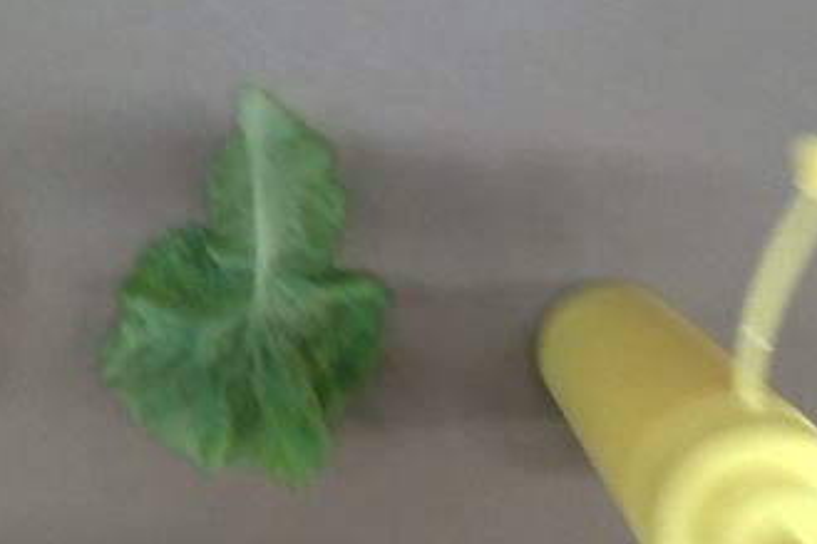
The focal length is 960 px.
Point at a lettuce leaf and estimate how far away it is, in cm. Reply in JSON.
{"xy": [242, 341], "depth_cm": 41.5}
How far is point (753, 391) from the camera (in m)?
0.29
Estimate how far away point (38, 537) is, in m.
0.45
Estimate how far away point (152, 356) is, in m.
0.42
